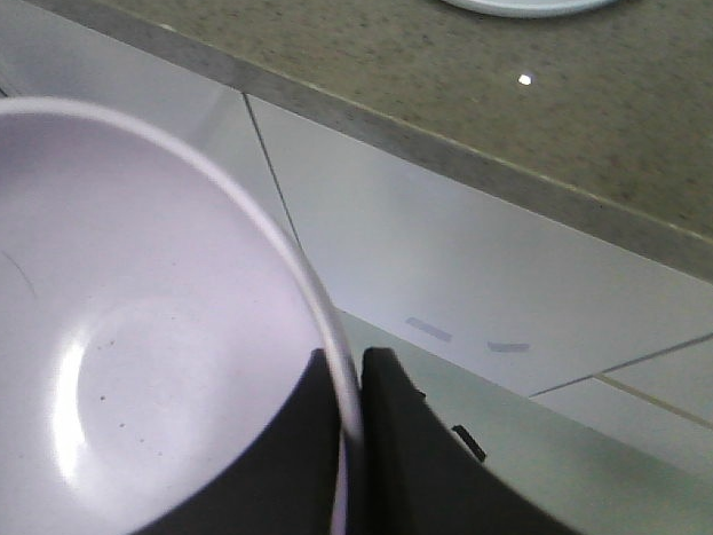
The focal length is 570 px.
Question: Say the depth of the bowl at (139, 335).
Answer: 16.4 cm

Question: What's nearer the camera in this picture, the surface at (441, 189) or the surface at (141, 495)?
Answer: the surface at (141, 495)

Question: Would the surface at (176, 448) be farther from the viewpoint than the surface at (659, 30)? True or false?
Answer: false

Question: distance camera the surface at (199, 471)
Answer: 15.9 cm

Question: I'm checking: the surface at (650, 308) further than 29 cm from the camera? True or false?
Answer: true

